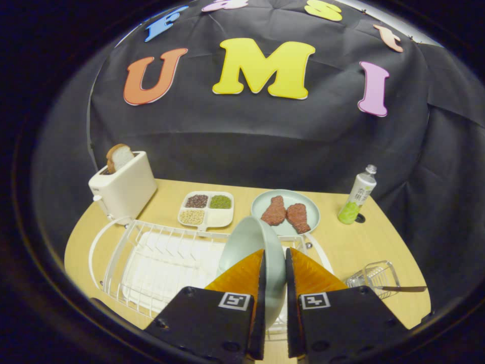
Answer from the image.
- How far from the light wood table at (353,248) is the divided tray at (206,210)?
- 41.9 cm
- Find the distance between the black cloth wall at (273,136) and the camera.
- 54.8 cm
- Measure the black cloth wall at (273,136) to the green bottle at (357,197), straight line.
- 36.4 cm
